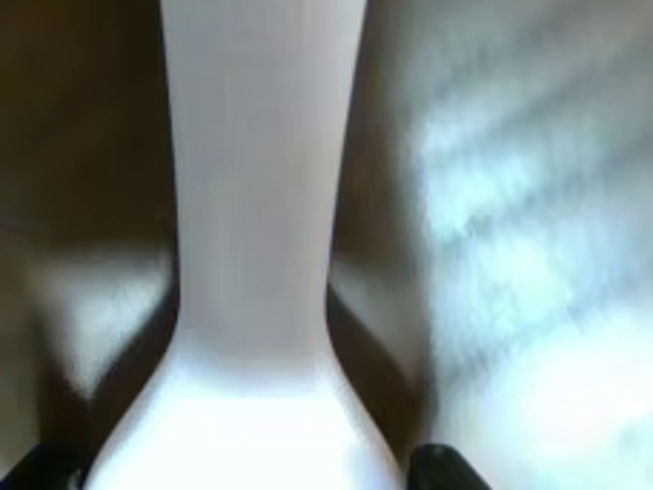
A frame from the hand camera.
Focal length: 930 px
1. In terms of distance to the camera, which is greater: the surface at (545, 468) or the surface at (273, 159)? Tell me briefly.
The surface at (545, 468), it's more distant.
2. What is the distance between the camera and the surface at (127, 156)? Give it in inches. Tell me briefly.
It's 3.1 inches away.
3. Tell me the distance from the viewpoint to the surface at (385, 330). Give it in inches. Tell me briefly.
I'd say 3.7 inches.
